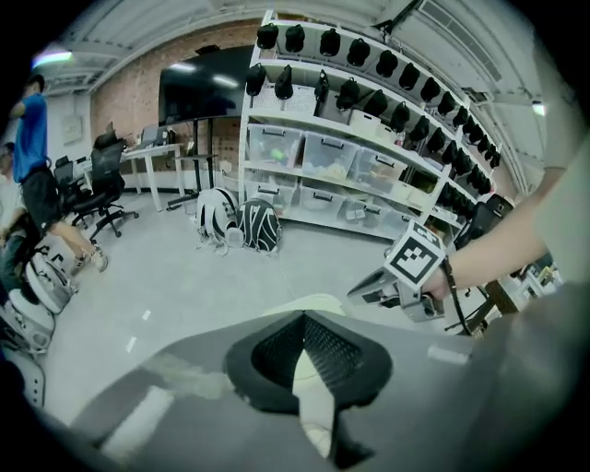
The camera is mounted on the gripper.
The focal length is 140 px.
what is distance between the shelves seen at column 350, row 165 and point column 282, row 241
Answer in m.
They're about 0.87m apart.

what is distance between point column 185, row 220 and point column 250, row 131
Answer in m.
They're about 1.10m apart.

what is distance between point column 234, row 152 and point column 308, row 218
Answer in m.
They're about 1.28m apart.

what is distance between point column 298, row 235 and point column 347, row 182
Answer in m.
They're about 0.66m apart.

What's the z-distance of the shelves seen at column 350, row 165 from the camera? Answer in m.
It's roughly 0.99m from the lens.

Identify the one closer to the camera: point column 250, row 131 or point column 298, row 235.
Closer: point column 250, row 131

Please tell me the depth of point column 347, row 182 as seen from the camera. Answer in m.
Close to 1.10m.

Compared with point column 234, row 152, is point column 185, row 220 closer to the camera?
Yes.

